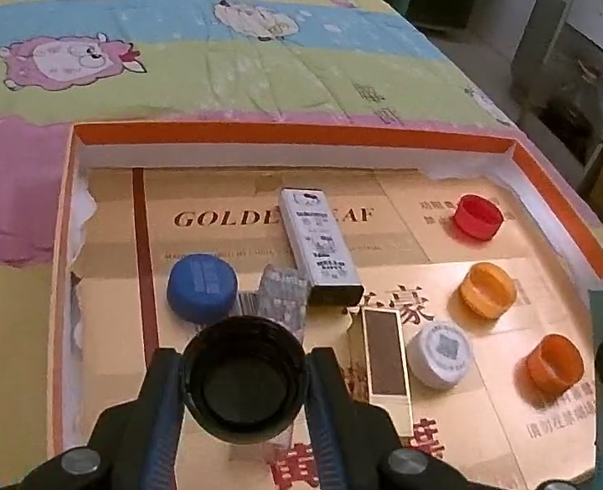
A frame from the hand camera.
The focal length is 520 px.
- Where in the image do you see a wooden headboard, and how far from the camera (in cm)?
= not in this picture
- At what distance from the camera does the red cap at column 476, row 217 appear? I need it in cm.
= 30.9
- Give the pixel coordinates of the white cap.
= column 441, row 355
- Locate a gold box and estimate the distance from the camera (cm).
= column 387, row 358, 20.3cm
